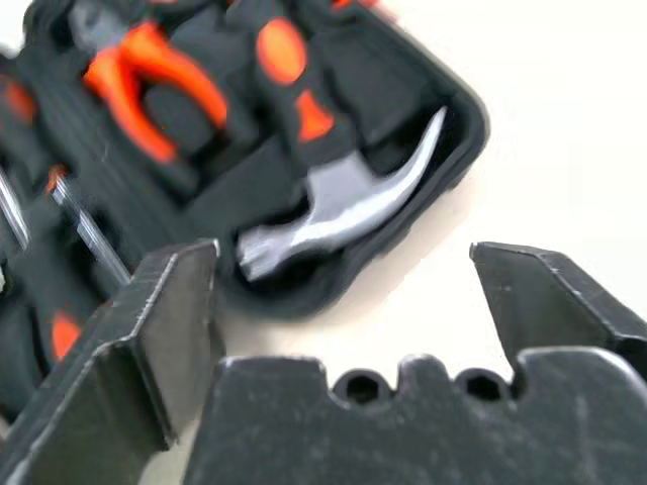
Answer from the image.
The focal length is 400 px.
Q: How far back from the lens is the hammer at x=344, y=217? Answer in a sentence. Answer "absent" if you can't see it.
A: The hammer at x=344, y=217 appears at a camera distance of 15.9 centimetres.
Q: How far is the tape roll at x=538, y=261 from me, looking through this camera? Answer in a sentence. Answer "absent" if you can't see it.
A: absent
Q: What's the straight distance from pixel x=147, y=151 over to pixel x=69, y=280? Answer in a sentence.
A: From pixel x=147, y=151 to pixel x=69, y=280 it is 6.6 centimetres.
